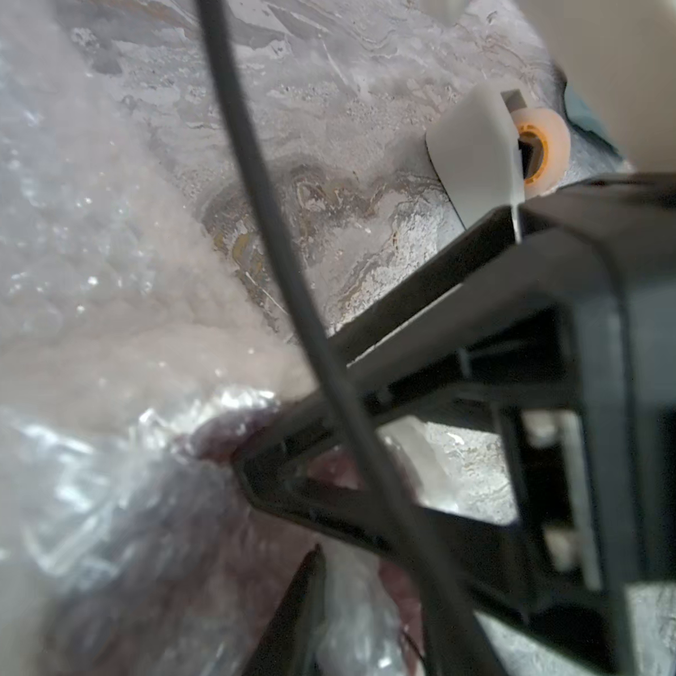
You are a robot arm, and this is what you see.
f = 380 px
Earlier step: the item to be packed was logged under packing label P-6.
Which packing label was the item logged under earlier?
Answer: The item was logged under packing label P-6.
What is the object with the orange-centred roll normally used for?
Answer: It is used to hold a roll of sticky tape and cut pieces from it.
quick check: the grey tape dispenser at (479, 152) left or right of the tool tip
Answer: Right.
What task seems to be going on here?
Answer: Something appears to be getting wrapped in bubble wrap.
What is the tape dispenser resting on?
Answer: The tape dispenser is on a grey, marble-patterned surface.
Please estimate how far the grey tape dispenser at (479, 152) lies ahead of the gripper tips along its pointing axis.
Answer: Approx. 18.9cm.
